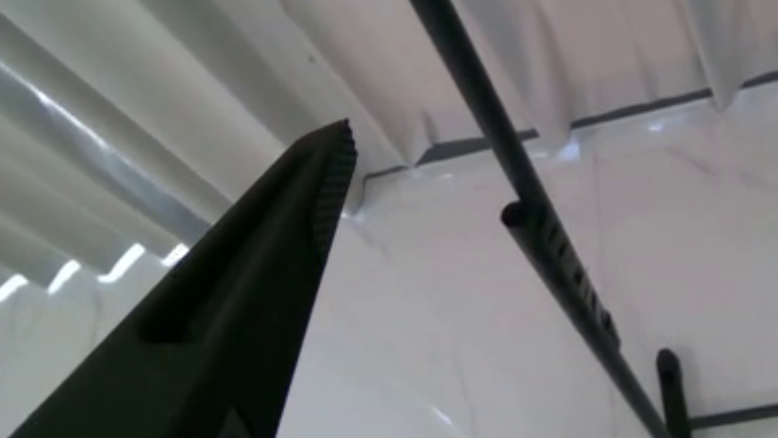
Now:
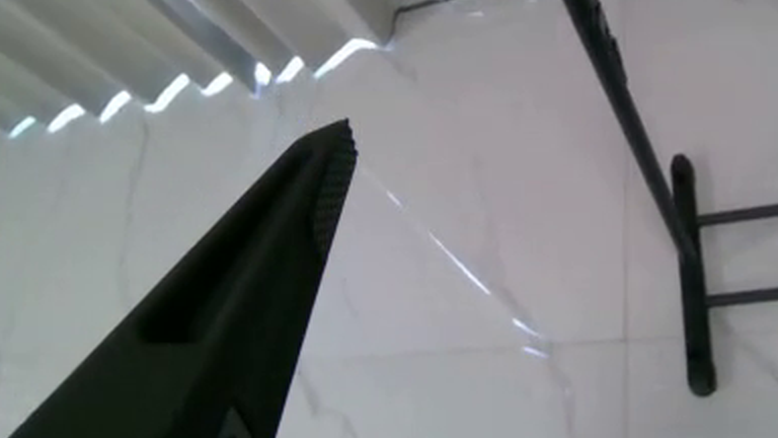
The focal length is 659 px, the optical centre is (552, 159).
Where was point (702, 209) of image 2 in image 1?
[692, 411]
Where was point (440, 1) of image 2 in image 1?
[409, 167]
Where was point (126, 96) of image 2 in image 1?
[75, 266]
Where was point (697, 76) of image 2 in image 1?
[674, 255]
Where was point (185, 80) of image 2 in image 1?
[140, 250]
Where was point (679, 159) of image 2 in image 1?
[665, 354]
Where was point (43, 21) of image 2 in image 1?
out of view
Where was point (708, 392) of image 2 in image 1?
out of view
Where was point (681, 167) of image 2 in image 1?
[667, 363]
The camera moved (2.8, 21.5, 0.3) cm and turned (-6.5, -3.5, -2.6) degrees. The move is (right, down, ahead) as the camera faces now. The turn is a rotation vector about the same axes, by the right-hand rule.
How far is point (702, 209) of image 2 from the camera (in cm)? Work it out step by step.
In image 1: (692, 411)
Lens distortion: small
With the camera's turn undone = (692, 411) rotated by (6.5, 3.5, 2.6) degrees = (719, 338)
Shift in y = 338 - 209 = 129 px
Pixels from centre = 338 - 159 = 179 px
Depth = (focal length * move down - pixels from centre * move ahead) / shift = (659 * 21.5 - 179 * 0.3) / 129 = (14168.5 - 53.7) / 129 = 14114.8 / 129 = 109.4 cm
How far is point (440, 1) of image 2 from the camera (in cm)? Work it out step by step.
In image 1: (409, 167)
Lens distortion: small
With the camera's turn undone = (409, 167) rotated by (6.5, 3.5, 2.6) degrees = (451, 87)
Shift in y = 87 - 1 = 86 px
Pixels from centre = 87 - 159 = -72 px
Depth = (focal length * move down - pixels from centre * move ahead) / shift = (659 * 21.5 - (-72) * 0.3) / 86 = (14168.5 - (-21.6)) / 86 = 14190.1 / 86 = 165.0 cm
